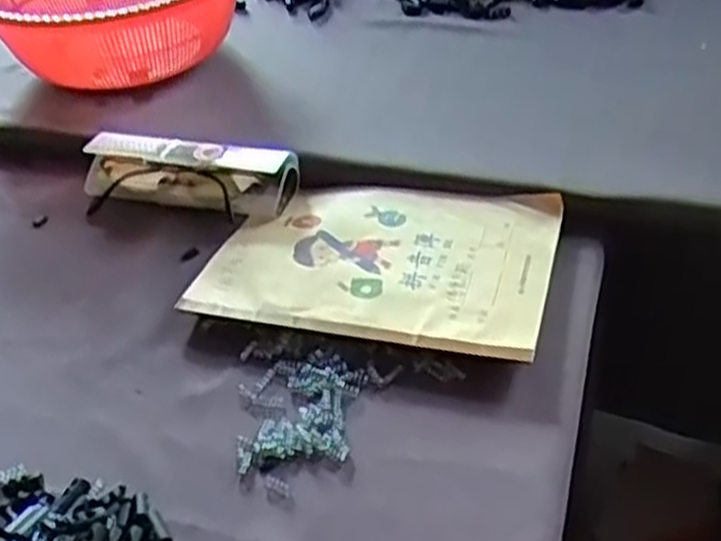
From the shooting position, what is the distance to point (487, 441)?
43.0cm

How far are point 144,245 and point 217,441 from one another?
19.0cm

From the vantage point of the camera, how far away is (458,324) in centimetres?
47.4

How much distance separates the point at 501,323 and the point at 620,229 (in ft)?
0.408

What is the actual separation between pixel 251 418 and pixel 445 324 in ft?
0.387

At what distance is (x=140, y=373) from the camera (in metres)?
0.484

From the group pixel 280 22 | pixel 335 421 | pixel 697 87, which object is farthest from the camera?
pixel 280 22

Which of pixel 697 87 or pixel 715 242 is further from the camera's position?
pixel 697 87

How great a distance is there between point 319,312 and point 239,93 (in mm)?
299

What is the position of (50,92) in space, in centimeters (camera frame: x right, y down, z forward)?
(-26.3, -15.1, 72.1)

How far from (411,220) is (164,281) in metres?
0.164

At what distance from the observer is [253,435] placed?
0.442 meters

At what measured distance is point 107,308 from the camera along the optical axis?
53.3cm

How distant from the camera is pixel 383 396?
18.00 inches

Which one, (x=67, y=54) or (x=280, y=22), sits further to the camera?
(x=280, y=22)

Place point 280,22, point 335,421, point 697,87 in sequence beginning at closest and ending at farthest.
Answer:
point 335,421 < point 697,87 < point 280,22

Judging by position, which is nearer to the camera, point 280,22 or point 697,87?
point 697,87

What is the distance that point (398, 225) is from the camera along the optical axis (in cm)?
55.2

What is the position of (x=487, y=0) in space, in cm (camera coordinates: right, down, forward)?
(12.1, -25.6, 79.6)

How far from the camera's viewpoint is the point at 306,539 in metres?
0.395

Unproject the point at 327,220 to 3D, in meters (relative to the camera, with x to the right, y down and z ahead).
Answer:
(-0.021, -0.033, 0.557)

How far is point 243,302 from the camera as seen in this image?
0.502 meters

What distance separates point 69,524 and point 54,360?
0.438ft
